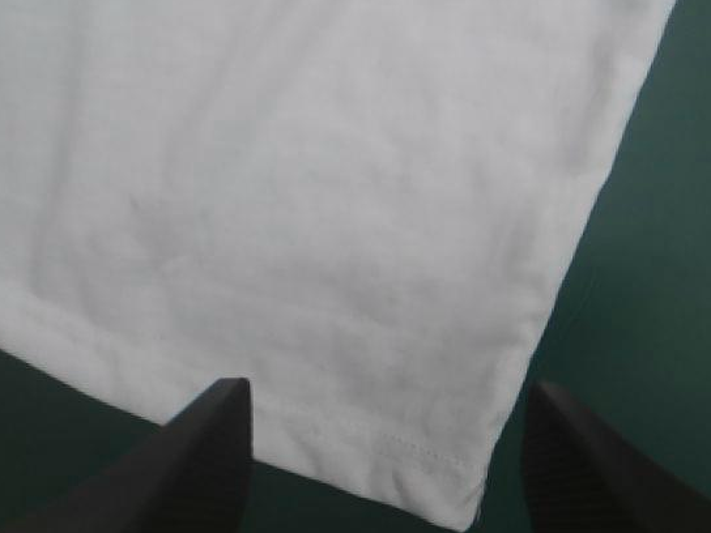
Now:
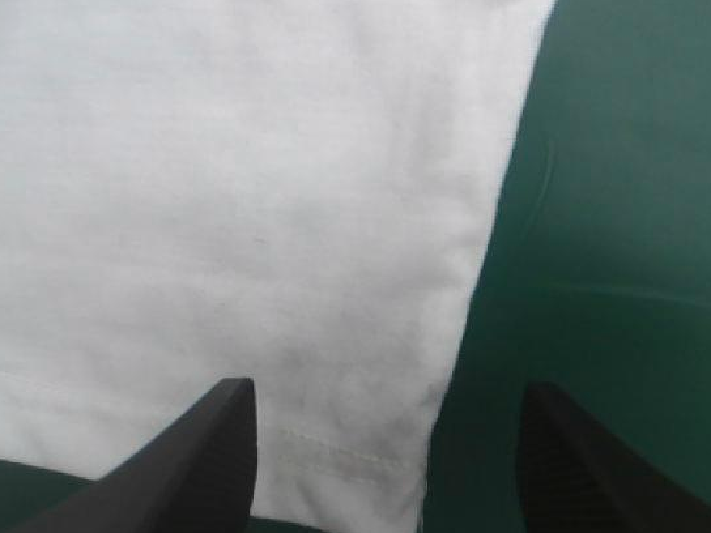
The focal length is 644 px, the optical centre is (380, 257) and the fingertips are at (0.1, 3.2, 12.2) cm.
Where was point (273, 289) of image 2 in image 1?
[395, 334]
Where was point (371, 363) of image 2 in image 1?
[456, 392]
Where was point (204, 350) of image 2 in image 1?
[339, 370]
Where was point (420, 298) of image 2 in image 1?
[497, 351]
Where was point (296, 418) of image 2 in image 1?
[396, 425]
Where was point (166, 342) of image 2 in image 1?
[312, 361]
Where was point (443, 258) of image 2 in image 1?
[517, 325]
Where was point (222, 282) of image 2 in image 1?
[360, 325]
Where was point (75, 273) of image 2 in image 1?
[258, 306]
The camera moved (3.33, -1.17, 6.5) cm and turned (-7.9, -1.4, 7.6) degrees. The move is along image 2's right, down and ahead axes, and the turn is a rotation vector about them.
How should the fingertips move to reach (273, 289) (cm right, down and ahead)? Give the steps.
In image 1: (395, 334)
Lens distortion: small
Without the rotation = (395, 334) rotated by (7.9, 1.4, -7.6) degrees = (415, 241)
Shift in x = 415 - 273 = 142 px
Pixels from centre = 415 - 380 = 35 px
Depth = (focal length * move right - pixels from centre * move ahead) / shift = (644 * 3.33 - 35 * 6.5) / 142 = (2144.52 - 227.5) / 142 = 1917.02 / 142 = 13.5 cm
Right of the camera = (x - centre x) * depth / focal length = (273 - 380) * 13.5 / 644 = -2.2 cm
Down from the camera = (y - centre y) * depth / focal length = (289 - 257) * 13.5 / 644 = 0.7 cm
From the fingertips = (right, down, depth) - fingertips = (-2.2, 0.7, 13.5) - (0.1, 3.2, 12.2) = (-2.3, -2.5, 1.3) cm
Is that point where the fingertips would close? no
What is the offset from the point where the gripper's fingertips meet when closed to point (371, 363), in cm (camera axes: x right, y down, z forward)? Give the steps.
In image 1: (456, 392)
Lens distortion: small
Without the rotation = (456, 392) rotated by (7.9, 1.4, -7.6) degrees = (482, 290)
Shift in x = 482 - 371 = 111 px
Pixels from centre = 482 - 380 = 102 px
Depth = (focal length * move right - pixels from centre * move ahead) / shift = (644 * 3.33 - 102 * 6.5) / 111 = (2144.52 - 663) / 111 = 1481.52 / 111 = 13.3 cm
Right of the camera = (x - centre x) * depth / focal length = (371 - 380) * 13.3 / 644 = -0.2 cm
Down from the camera = (y - centre y) * depth / focal length = (363 - 257) * 13.3 / 644 = 2.2 cm
From the fingertips = (right, down, depth) - fingertips = (-0.2, 2.2, 13.3) - (0.1, 3.2, 12.2) = (-0.3, -1.0, 1.1) cm
Is that point where the fingertips would close? maybe
